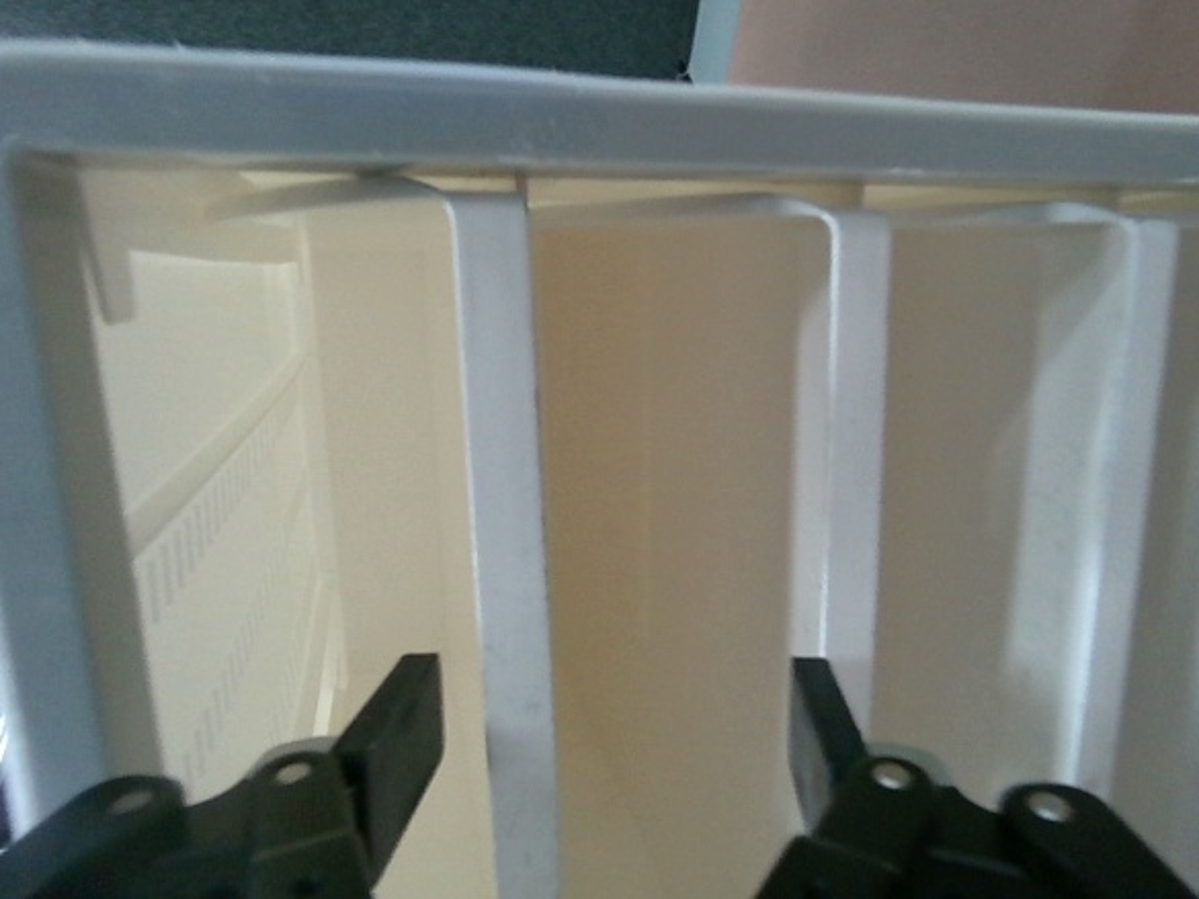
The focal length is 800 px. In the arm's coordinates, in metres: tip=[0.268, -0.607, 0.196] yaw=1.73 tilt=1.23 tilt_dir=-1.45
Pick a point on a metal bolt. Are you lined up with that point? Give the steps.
Metal bolt: at (1054, 807)
Where the gripper would land if lowered straight down: (1025, 647)
Gap right in the picture ≈ 0.079 m
Gap up in the picture ≈ 0.015 m, ignoring height (the point only appears below the landing spot because of the viewpoint)
Picture right, in the arm's axes = (cos(yaw), sin(yaw)) = (cos(1.73), sin(1.73)) = (-0.159, 0.987)
Picture up, in the arm's axes = (-sin(yaw), cos(yaw)) = (-0.987, -0.159)
Move = gap right × picture right + gap up × picture up = 0.079 × (-0.159, 0.987) + 0.015 × (-0.987, -0.159) = (-0.027, 0.076) m
Target = tip + move = (0.268, -0.607) + (-0.027, 0.076) = (0.241, -0.531) m
Distance to move = √((-0.027)² + 0.076²) = 0.081 m
Lined up (within 0.02 m)? 0.081 ≥ 0.02, so no
